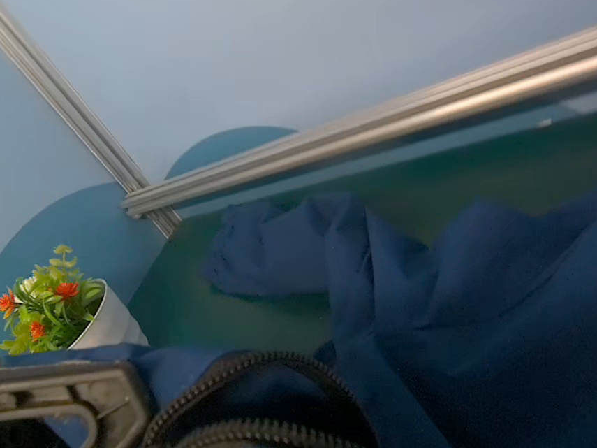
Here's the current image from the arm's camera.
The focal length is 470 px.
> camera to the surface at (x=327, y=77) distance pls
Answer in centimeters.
About 60.1 cm.
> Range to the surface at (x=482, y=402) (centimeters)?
About 30.0 cm.
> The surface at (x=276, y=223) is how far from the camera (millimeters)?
About 557 mm.
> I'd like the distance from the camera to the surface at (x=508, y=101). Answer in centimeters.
About 49.0 cm.
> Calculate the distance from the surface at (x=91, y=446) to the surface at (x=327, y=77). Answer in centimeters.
About 54.6 cm.
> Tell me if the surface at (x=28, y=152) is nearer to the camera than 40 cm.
No.
